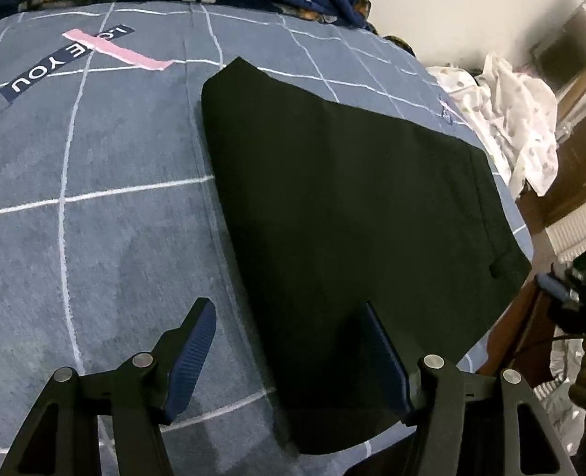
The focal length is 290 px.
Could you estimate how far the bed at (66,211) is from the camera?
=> 11.6 cm
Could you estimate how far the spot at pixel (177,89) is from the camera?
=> 18.4 cm
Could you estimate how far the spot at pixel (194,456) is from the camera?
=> 9.8 cm
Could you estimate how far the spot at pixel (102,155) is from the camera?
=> 13.7 cm
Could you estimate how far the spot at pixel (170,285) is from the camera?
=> 13.0 cm
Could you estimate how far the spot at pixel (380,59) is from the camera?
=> 42.5 cm
